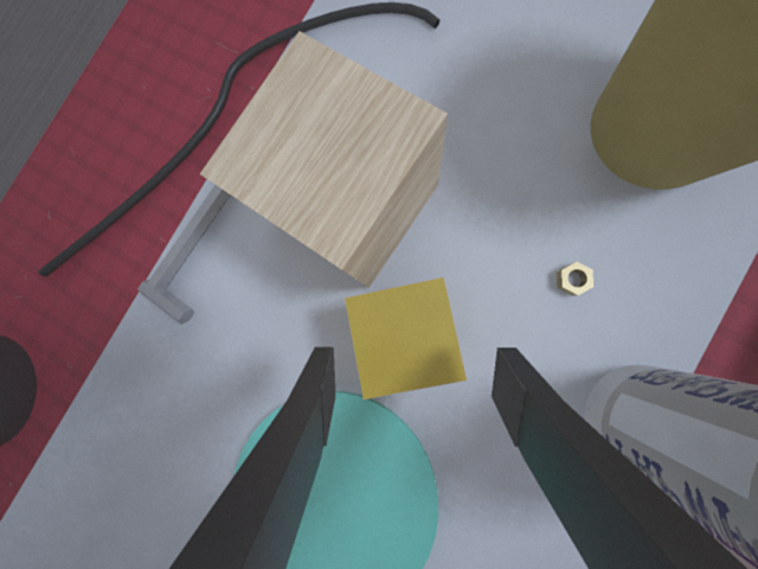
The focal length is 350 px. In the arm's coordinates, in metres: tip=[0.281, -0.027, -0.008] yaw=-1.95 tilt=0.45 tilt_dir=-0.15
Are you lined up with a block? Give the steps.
Block: at (405, 339)
Going straight down, the gripper lands at: (415, 362)
Error right in the image ≈ -0.003 m
Error up in the image ≈ 0.008 m
Image right, in the arm's axes = (cos(yaw), sin(yaw)) = (cos(-1.95), sin(-1.95)) = (-0.370, -0.929)
Image up, in the arm's axes = (-sin(yaw), cos(yaw)) = (0.929, -0.370)
Move = error right × image right + error up × image up = -0.003 × (-0.370, -0.929) + 0.008 × (0.929, -0.370) = (0.009, 0.000) m
Goal = tip + move = (0.281, -0.027) + (0.009, 0.000) = (0.290, -0.027) m
Length of the move = √(0.009² + 0.000²) = 0.009 m
Lined up (within 0.02 m)? 0.009 < 0.02, so yes
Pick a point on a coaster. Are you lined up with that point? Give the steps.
Coaster: at (365, 493)
Going straight down, the gripper lands at: (415, 362)
Error right in the image ≈ -0.024 m
Error up in the image ≈ -0.062 m
Image right, in the arm's axes = (cos(yaw), sin(yaw)) = (cos(-1.95), sin(-1.95)) = (-0.370, -0.929)
Image up, in the arm's axes = (-sin(yaw), cos(yaw)) = (0.929, -0.370)
Move = error right × image right + error up × image up = -0.024 × (-0.370, -0.929) + (-0.062) × (0.929, -0.370) = (-0.049, 0.045) m
Goal = tip + move = (0.281, -0.027) + (-0.049, 0.045) = (0.232, 0.018) m
Length of the move = √((-0.049)² + 0.045²) = 0.067 m
Lined up (within 0.02 m)? 0.067 ≥ 0.02, so no
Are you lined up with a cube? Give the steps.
Cube: at (333, 157)
Going straight down, the gripper lands at: (415, 362)
Error right in the image ≈ -0.026 m
Error up in the image ≈ 0.069 m
Image right, in the arm's axes = (cos(yaw), sin(yaw)) = (cos(-1.95), sin(-1.95)) = (-0.370, -0.929)
Image up, in the arm's axes = (-sin(yaw), cos(yaw)) = (0.929, -0.370)
Move = error right × image right + error up × image up = -0.026 × (-0.370, -0.929) + 0.069 × (0.929, -0.370) = (0.074, -0.001) m
Goal = tip + move = (0.281, -0.027) + (0.074, -0.001) = (0.355, -0.028) m
Length of the move = √(0.074² + (-0.001)²) = 0.074 m
Lined up (within 0.02 m)? 0.074 ≥ 0.02, so no
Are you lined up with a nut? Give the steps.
Nut: at (582, 273)
Going straight down, the gripper lands at: (415, 362)
Error right in the image ≈ 0.075 m
Error up in the image ≈ 0.037 m
Image right, in the arm's axes = (cos(yaw), sin(yaw)) = (cos(-1.95), sin(-1.95)) = (-0.370, -0.929)
Image up, in the arm's axes = (-sin(yaw), cos(yaw)) = (0.929, -0.370)
Move = error right × image right + error up × image up = 0.075 × (-0.370, -0.929) + 0.037 × (0.929, -0.370) = (0.007, -0.083) m
Goal = tip + move = (0.281, -0.027) + (0.007, -0.083) = (0.288, -0.110) m
Length of the move = √(0.007² + (-0.083)²) = 0.083 m
Lined up (within 0.02 m)? 0.083 ≥ 0.02, so no
